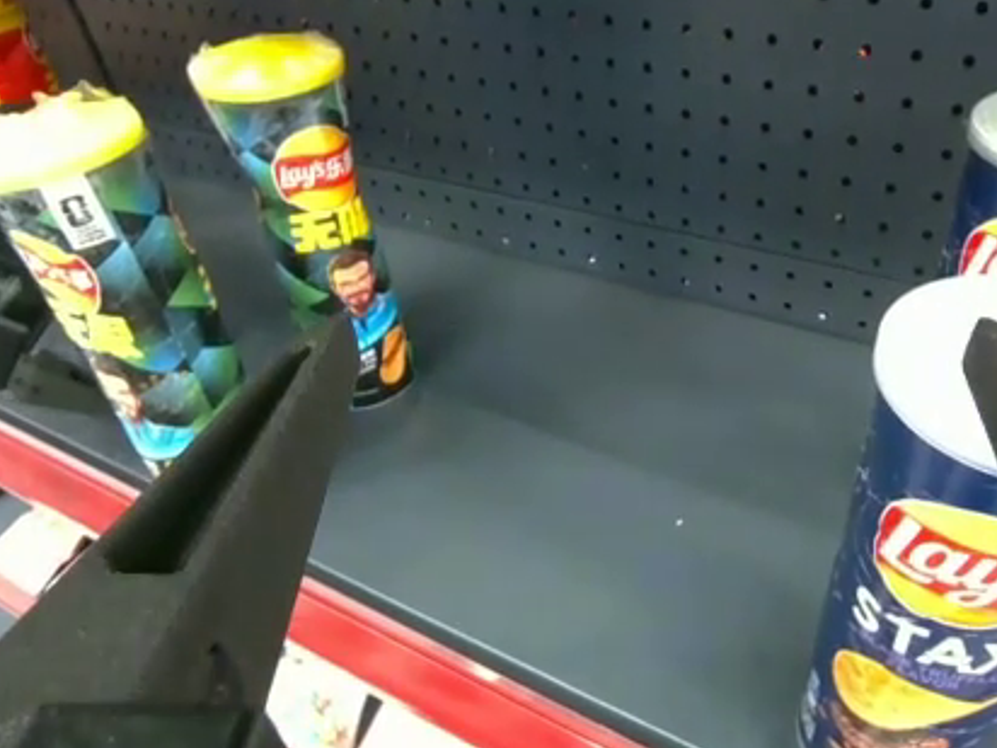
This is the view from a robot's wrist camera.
Query: A hand reaching in from which edge of the photo is less likely to knock the soft yellow lid, right or left?
Result: right
Query: Which half of the photo should I crop off to keep the soft yellow lid, right or left?
Result: right
